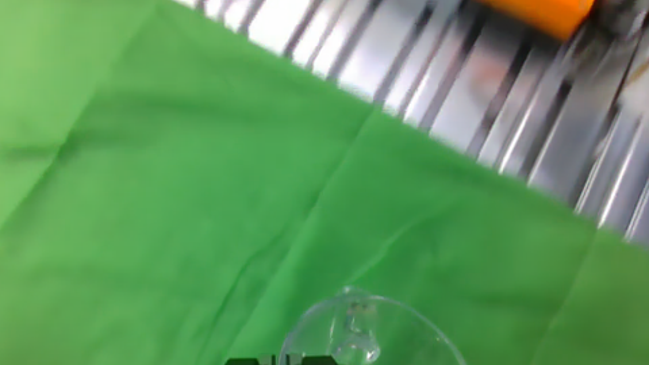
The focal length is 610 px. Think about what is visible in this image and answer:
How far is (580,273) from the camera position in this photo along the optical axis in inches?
17.19

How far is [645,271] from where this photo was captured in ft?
1.443

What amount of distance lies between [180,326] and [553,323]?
25.4 centimetres

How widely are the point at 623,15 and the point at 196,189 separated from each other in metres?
0.332

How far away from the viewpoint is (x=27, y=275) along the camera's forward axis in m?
0.407

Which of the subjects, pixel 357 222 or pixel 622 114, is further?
pixel 622 114

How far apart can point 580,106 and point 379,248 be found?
0.634 feet

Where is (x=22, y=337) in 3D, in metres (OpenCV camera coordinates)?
(-0.201, 0.103, 0.395)

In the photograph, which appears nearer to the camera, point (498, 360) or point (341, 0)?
point (498, 360)

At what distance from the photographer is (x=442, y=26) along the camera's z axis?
1.605 ft

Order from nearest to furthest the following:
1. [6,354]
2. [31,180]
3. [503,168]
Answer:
[6,354], [31,180], [503,168]

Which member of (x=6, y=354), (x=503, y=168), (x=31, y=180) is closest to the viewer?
(x=6, y=354)

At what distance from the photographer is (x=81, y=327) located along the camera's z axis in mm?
400

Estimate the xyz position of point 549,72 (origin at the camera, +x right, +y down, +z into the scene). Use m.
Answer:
(0.173, -0.085, 0.485)

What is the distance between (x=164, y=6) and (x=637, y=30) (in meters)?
0.356

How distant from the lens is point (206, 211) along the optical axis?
43.0 cm

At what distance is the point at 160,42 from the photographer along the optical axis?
460mm

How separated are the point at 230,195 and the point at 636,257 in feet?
0.947

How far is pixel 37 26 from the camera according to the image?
45.6cm

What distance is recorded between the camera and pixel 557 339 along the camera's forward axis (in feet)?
1.390

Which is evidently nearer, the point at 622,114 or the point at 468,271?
the point at 468,271

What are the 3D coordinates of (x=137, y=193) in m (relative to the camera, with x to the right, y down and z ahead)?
(-0.133, 0.008, 0.429)

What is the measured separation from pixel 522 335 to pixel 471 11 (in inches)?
9.85
